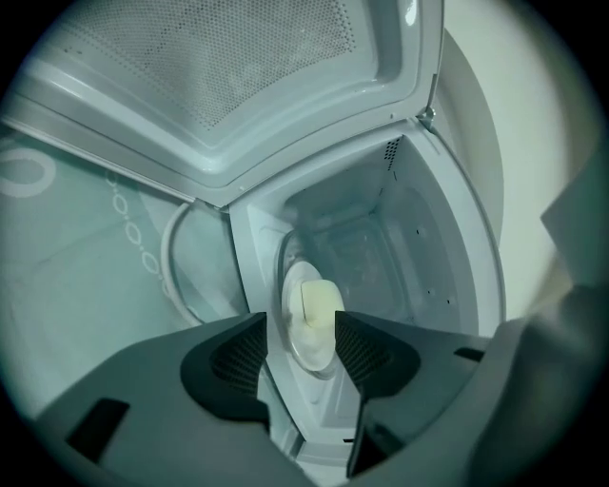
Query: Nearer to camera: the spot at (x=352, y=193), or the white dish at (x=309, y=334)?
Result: It's the white dish at (x=309, y=334).
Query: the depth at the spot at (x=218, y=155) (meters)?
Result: I'd estimate 0.097 meters.
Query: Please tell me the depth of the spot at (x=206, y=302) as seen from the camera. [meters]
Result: 0.116 meters, roughly.
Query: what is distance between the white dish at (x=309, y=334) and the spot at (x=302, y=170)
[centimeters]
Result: Straight line: 17.4 centimeters.
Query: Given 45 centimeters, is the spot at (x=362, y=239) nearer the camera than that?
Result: yes
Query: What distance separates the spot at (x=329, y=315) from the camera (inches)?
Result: Roughly 6.1 inches.
